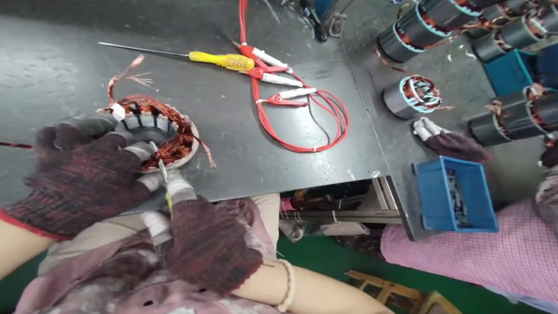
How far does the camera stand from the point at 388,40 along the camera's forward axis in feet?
2.092

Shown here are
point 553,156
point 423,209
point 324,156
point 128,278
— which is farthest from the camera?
point 553,156

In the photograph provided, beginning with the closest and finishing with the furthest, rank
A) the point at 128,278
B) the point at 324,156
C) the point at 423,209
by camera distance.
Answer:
the point at 128,278, the point at 324,156, the point at 423,209

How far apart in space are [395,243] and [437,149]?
428 mm

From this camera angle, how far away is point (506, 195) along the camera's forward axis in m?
0.666

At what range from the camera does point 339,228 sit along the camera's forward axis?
710mm

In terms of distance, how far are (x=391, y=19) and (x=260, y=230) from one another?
2.780 feet

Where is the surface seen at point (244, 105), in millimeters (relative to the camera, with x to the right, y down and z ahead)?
(-58, -114, 411)

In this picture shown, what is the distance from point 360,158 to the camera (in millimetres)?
473

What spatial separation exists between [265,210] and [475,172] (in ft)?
1.644

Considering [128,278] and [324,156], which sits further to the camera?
[324,156]

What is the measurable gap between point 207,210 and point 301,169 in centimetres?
21.1

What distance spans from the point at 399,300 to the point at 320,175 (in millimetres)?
1152

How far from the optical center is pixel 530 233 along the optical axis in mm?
497

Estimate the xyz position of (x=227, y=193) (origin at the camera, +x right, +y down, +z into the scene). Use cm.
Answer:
(-7.7, 7.3, 34.9)

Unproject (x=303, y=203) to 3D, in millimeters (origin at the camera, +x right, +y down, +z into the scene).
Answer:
(90, 234, 889)

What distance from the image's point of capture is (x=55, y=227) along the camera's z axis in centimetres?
19.7

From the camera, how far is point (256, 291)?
23.0 cm

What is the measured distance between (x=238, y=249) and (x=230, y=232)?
2.4 cm

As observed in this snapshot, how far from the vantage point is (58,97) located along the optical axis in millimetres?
306

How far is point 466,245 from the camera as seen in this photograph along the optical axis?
1.874ft

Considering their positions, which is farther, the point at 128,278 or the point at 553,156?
the point at 553,156
